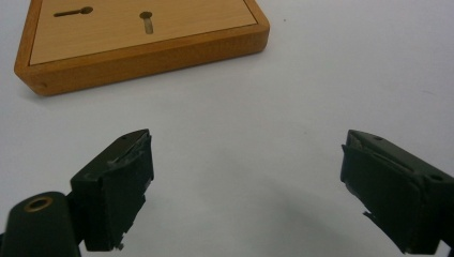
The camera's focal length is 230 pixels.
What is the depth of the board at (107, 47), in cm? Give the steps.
Actual size ≈ 16.9 cm
Edges: (18, 47), (265, 47)
Size in pixels = 265 - 18 = 247 px
Distance = focal length × actual size / size in pixels = 230 × 16.9 / 247 = 15.7 cm
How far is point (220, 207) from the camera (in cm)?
12.3
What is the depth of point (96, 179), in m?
0.060
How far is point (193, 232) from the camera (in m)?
0.117
